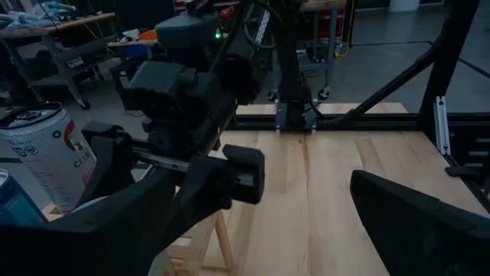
**Question:** To make the centring error on the lid seen at (x=27, y=116) worse, should the camera be rotated right or left?
**Answer:** Right

**Question:** If x were measured leftward from the right edge, which of the can seen at (x=40, y=133) and the image centre would have the higher x, the centre or the object?
**Answer:** The object

**Question:** If I rotate the picture 90 degrees clockwise, is the gripper above or below the lid seen at (x=27, y=116)?
**Answer:** Below

**Question:** Measuring the gap starting at the gripper and ending at the can seen at (x=40, y=133), which direction would the ruler point, from the camera's view, right or left?
**Answer:** Left

